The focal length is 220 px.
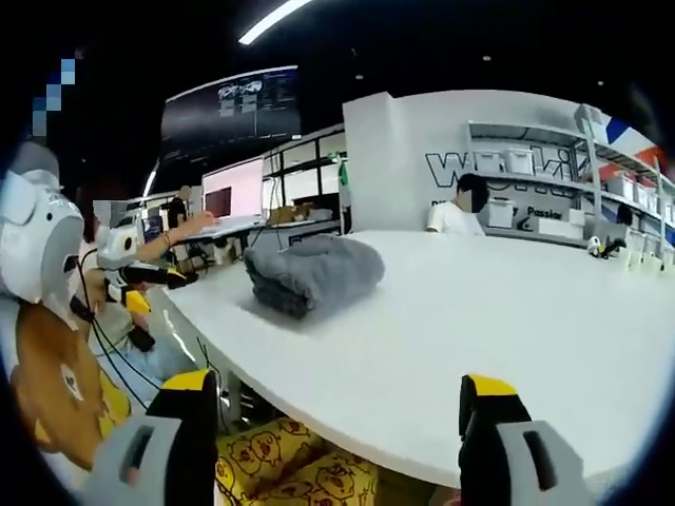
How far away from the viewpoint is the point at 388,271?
0.382 meters

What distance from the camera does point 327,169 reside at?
4132 mm

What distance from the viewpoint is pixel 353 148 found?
3.173 meters

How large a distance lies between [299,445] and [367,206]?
331.2cm

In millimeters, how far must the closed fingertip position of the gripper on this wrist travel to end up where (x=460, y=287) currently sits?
219

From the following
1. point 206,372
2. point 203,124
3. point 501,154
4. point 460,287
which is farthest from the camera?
point 501,154

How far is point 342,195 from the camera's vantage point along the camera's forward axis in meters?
2.938

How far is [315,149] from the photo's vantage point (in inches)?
161.84

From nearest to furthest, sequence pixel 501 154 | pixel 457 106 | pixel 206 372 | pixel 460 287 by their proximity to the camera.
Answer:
pixel 206 372, pixel 460 287, pixel 501 154, pixel 457 106

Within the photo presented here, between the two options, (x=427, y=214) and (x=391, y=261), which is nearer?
(x=391, y=261)

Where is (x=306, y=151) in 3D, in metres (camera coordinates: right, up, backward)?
(-0.732, 2.512, -4.224)

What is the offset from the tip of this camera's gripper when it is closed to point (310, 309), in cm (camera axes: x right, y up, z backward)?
(-4.5, 0.9, -11.8)

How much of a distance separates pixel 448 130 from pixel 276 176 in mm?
3794

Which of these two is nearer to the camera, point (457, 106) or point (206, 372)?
point (206, 372)

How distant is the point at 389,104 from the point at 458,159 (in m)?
1.382

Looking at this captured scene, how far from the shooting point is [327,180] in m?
4.193

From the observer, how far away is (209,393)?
74 millimetres

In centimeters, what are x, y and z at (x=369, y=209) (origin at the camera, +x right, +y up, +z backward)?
(44.8, 91.5, -331.2)

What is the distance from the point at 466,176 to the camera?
1.318 meters

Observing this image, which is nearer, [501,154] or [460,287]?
[460,287]

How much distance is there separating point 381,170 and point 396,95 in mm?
1411

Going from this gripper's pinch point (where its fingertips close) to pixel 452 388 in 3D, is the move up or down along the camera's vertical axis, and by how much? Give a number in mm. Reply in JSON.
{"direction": "down", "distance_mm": 21}

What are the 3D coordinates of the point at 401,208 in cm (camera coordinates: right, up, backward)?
(90.8, 90.4, -314.4)

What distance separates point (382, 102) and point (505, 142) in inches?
78.73

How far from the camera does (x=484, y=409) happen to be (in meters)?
0.061

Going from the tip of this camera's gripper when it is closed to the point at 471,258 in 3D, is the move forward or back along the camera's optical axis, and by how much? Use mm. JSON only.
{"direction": "forward", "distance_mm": 298}

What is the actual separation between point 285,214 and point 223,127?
8.576 ft
